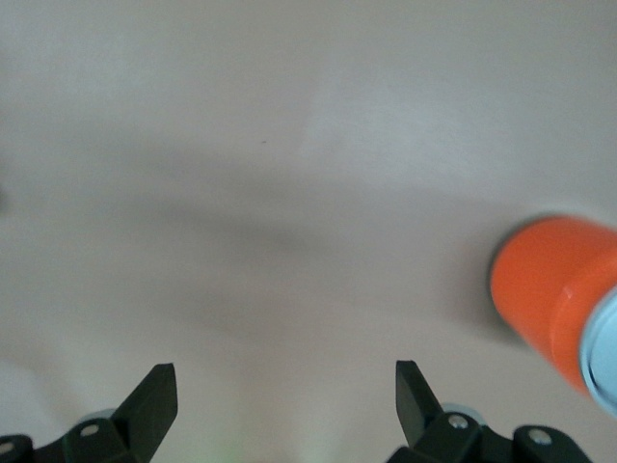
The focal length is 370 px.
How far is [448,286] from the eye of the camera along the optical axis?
0.55 m

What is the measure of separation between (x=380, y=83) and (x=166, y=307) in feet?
1.53

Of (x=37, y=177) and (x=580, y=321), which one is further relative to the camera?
(x=37, y=177)

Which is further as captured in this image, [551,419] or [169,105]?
[551,419]

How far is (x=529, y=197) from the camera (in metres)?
0.52

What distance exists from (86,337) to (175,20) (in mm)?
516

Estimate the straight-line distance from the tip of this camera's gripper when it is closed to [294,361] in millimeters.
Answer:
463

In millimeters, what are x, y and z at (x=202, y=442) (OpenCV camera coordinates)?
(-191, 370, 654)

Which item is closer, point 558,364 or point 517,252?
point 558,364

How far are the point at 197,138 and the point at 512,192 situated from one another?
45.0 cm

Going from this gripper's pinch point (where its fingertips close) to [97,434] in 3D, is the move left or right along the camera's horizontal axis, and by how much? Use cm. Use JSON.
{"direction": "left", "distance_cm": 4.8}

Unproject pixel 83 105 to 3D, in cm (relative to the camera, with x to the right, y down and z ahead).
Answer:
(-33.0, -18.5, 53.6)

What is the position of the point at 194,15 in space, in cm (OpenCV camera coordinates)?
(-15.6, -29.1, 49.6)

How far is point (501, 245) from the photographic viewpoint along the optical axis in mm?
532

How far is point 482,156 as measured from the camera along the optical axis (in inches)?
19.99

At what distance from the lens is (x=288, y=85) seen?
50.7 cm

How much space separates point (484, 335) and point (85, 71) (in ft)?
2.30

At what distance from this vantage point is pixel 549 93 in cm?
48.3

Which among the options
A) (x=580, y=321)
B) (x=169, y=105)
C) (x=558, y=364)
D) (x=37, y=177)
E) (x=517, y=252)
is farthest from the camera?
(x=37, y=177)

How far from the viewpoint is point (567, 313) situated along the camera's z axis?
0.36 m

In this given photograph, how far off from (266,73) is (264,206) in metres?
0.18

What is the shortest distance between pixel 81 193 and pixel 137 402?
548 millimetres

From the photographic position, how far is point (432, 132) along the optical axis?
50.6 centimetres

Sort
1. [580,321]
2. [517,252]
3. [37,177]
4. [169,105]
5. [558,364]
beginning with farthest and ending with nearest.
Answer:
[37,177], [169,105], [517,252], [558,364], [580,321]

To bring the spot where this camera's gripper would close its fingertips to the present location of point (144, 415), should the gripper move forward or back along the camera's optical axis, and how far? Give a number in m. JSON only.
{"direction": "back", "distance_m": 0.043}

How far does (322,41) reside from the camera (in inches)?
19.33

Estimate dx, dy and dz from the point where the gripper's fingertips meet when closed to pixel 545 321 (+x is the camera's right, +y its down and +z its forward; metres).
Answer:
(0.260, 0.035, 0.230)
